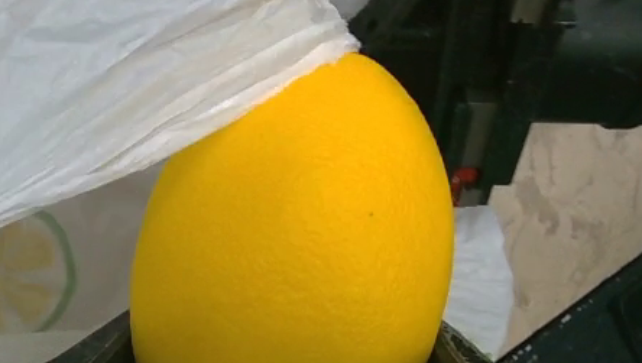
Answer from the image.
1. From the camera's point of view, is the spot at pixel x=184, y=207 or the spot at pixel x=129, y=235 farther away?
spot at pixel x=129, y=235
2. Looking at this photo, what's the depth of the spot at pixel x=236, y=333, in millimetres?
101
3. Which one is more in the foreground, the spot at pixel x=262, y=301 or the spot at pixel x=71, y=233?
spot at pixel x=262, y=301
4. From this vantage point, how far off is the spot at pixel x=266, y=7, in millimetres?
118
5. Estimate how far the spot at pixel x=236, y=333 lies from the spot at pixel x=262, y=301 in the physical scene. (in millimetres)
7
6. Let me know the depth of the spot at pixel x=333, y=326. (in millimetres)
100
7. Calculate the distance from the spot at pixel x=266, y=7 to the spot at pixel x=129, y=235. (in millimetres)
201
